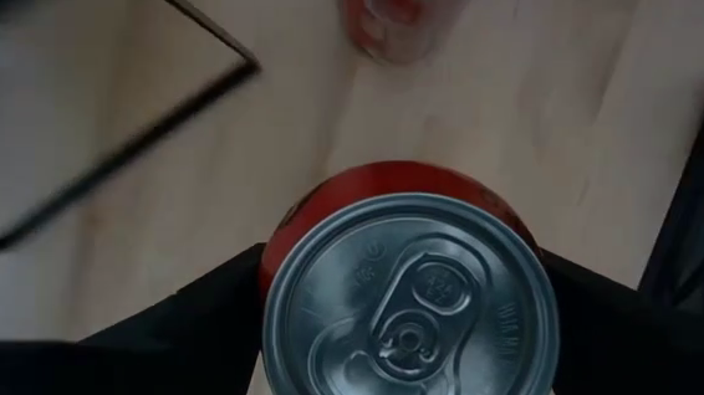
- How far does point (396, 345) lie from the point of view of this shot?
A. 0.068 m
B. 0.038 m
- A
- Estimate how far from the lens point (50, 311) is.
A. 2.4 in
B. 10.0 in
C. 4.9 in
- B
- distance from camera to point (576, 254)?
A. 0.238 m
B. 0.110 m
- A
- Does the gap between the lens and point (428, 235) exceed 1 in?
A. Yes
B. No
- A
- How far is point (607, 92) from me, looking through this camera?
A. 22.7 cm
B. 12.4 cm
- A
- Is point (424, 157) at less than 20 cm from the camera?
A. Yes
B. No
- B
